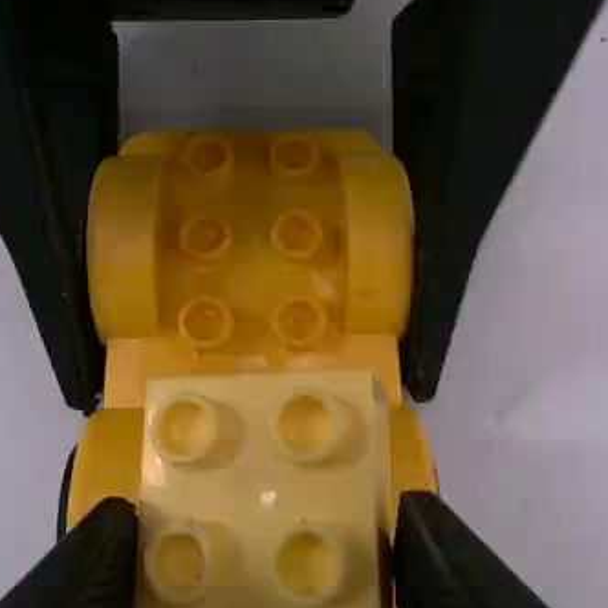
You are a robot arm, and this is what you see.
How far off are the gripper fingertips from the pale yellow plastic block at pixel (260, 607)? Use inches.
0.3 in
